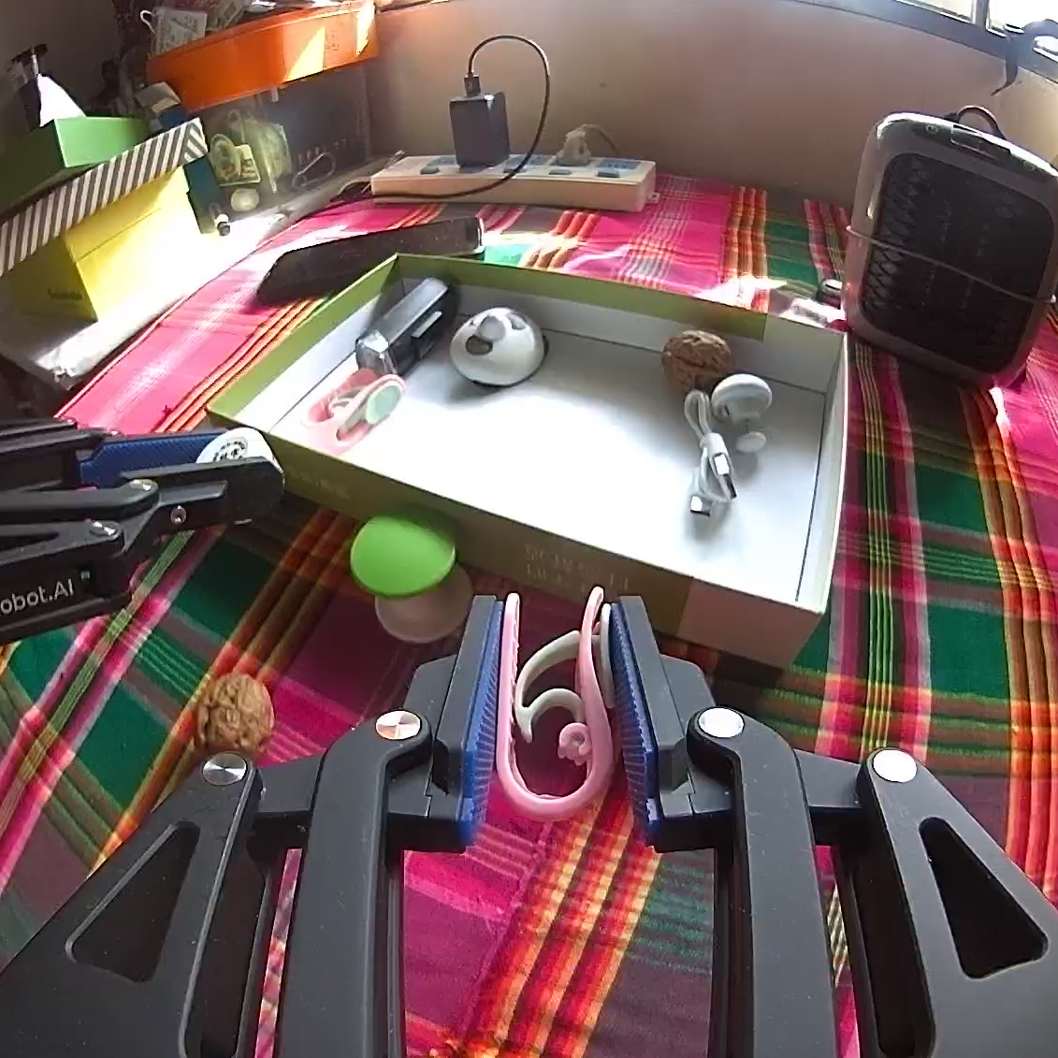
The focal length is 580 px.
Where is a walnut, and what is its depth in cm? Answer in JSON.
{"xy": [235, 714], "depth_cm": 13.5}
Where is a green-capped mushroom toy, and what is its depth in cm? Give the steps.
Location: (412, 574)
Edge pixels: (367, 591), (455, 562)
Size in pixels = √((455 - 367)² + (591 - 562)²) = 93 px
True size ≈ 2.7 cm
Depth = focal length × true size / size in pixels = 580 × 2.7 / 93 = 16.8 cm
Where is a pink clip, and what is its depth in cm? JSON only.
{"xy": [583, 739], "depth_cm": 10.4}
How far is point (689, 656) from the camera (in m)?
0.168
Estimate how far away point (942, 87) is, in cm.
33.9
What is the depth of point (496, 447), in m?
0.235
